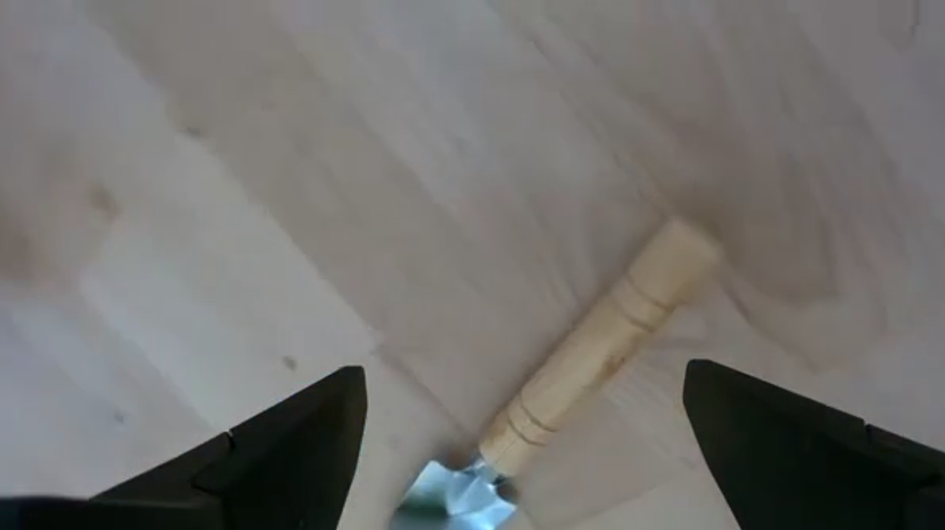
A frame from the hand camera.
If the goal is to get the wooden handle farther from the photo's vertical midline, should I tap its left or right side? left
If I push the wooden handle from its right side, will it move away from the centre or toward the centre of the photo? toward the centre
